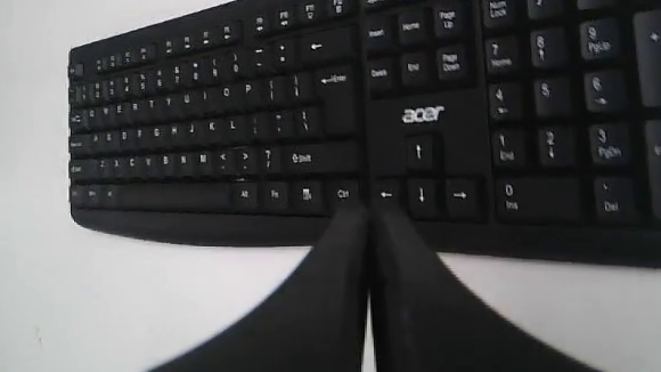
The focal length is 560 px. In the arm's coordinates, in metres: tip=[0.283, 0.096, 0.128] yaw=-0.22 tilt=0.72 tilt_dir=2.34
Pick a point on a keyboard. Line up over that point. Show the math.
Keyboard: pixel (499, 79)
Where the gripper would land: (548, 208)
Gap right in the image ≈ -0.022 m
Gap up in the image ≈ 0.051 m
Image right, in the arm's axes = (cos(yaw), sin(yaw)) = (cos(-0.22), sin(-0.22)) = (0.976, -0.218)
Image up, in the arm's axes = (-sin(yaw), cos(yaw)) = (0.218, 0.976)
Move = gap right × image right + gap up × image up = -0.022 × (0.976, -0.218) + 0.051 × (0.218, 0.976) = (-0.010, 0.055) m
Goal = tip + move = (0.283, 0.096) + (-0.010, 0.055) = (0.273, 0.151) m
Length of the move = √((-0.010)² + 0.055²) = 0.056 m
Already lined up (within 0.02 m)? 0.056 ≥ 0.02, so no
